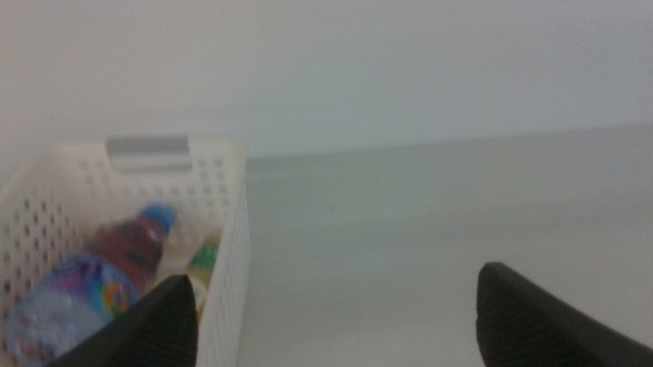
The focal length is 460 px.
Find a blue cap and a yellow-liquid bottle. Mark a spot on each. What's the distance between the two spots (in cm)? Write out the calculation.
Blue cap: pixel (157, 212), depth ≈ 44.6 cm
Yellow-liquid bottle: pixel (202, 263), depth ≈ 41.5 cm
Gap in the image plane ≈ 6.7 cm
Depth gap = 44.6 - 41.5 = 3.1 cm
Straight-line distance = √(gap in the image plane² + depth gap²) = √(6.7² + 3.1²) = 7.4 cm
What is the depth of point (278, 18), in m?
0.543
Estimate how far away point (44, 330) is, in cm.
30.3
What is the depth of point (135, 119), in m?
0.595
